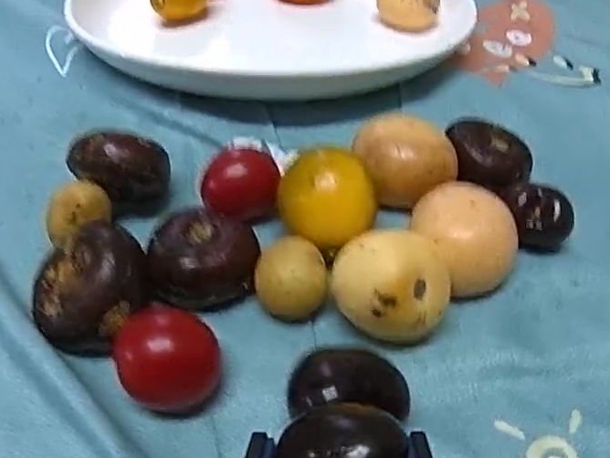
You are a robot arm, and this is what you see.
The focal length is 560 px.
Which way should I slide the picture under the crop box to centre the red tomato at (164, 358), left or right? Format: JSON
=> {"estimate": "right"}
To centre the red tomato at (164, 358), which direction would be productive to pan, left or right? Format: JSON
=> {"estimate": "left"}
